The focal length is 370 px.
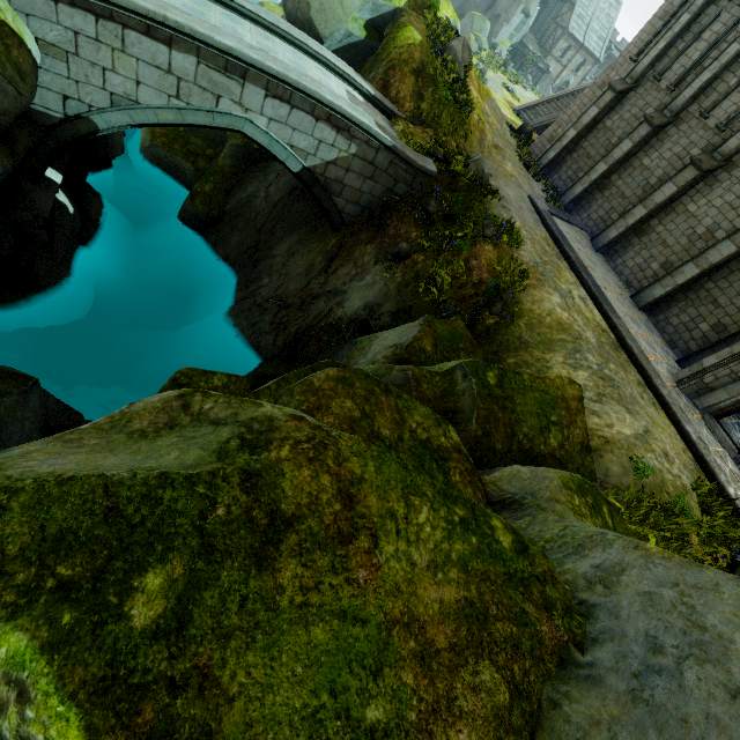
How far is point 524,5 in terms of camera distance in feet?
151

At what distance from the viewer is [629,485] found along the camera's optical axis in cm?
778

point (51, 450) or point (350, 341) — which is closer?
point (51, 450)

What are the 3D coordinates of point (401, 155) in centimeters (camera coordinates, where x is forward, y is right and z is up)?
(1152, 99, 668)

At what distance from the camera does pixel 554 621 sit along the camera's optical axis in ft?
9.93

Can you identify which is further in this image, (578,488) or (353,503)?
(578,488)

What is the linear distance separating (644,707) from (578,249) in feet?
54.1

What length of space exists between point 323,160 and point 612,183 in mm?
14198

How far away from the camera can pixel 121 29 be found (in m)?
8.07

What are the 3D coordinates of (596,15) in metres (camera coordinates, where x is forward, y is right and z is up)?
(53.12, 32.46, 50.88)

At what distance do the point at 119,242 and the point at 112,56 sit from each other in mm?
8471

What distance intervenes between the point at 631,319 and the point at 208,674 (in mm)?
16373

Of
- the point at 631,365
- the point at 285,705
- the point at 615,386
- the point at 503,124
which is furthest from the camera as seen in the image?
the point at 503,124

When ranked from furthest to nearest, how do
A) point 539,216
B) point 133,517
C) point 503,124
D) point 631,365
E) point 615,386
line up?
1. point 503,124
2. point 539,216
3. point 631,365
4. point 615,386
5. point 133,517

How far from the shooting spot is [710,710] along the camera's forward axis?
2266mm

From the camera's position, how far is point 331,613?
8.05 feet

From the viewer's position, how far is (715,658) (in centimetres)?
246

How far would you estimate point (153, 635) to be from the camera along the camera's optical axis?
201 centimetres

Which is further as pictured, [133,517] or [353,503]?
[353,503]

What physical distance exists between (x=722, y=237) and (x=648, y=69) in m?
8.93

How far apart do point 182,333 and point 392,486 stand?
1440cm

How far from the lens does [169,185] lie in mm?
17844

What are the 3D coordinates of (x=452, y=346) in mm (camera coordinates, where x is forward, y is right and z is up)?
(9672, 2161, 620)
